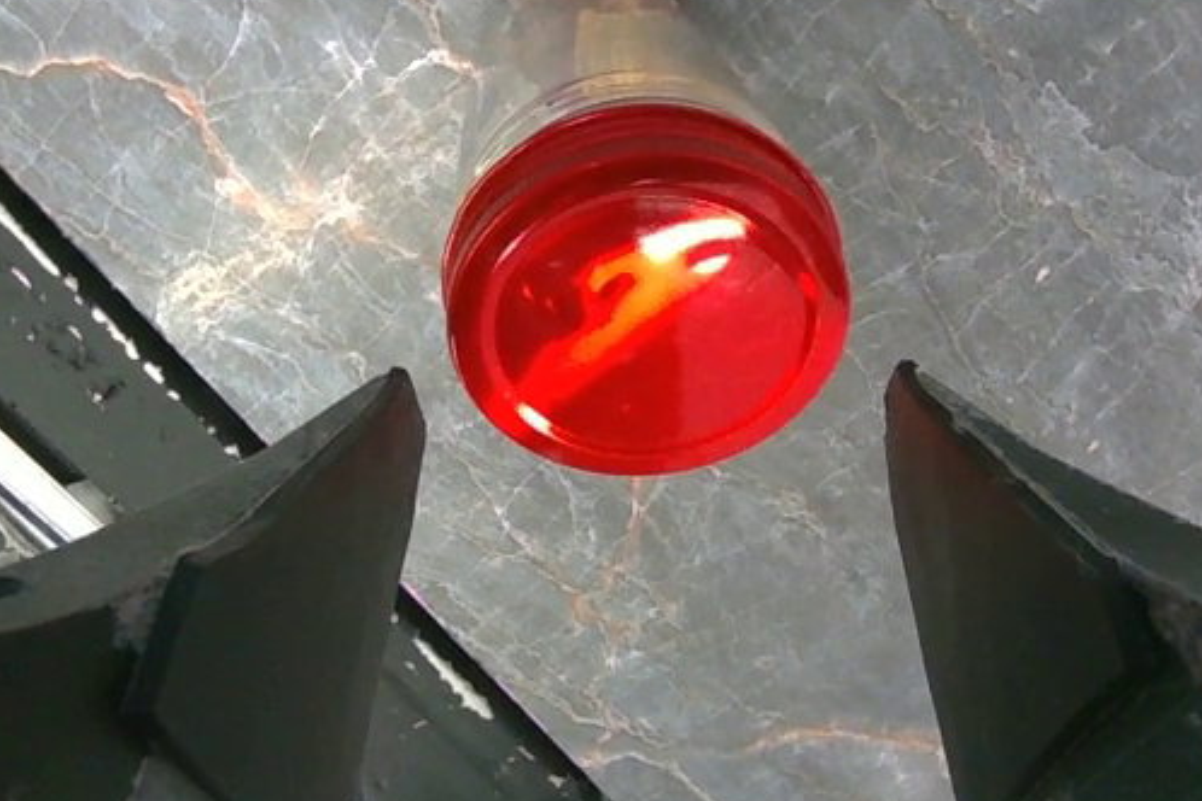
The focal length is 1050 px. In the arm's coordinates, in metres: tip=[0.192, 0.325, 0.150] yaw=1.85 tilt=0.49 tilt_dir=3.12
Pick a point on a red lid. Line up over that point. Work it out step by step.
Red lid: pixel (643, 266)
Spot straight below the gripper: (641, 356)
Error right in the image ~ 0.000 m
Error up in the image ~ 0.016 m
Image right, in the arm's axes = (cos(yaw), sin(yaw)) = (cos(1.85), sin(1.85)) = (-0.276, 0.961)
Image up, in the arm's axes = (-sin(yaw), cos(yaw)) = (-0.961, -0.276)
Move = error right * image right + error up * image up = 0.000 * (-0.276, 0.961) + 0.016 * (-0.961, -0.276) = (-0.015, -0.004) m
Goal = tip + move = (0.192, 0.325) + (-0.015, -0.004) = (0.177, 0.321) m
Distance to move = sqrt((-0.015)**2 + (-0.004)**2) = 0.016 m
Lined up before moving (within 0.02 m)? 0.016 < 0.02, so yes
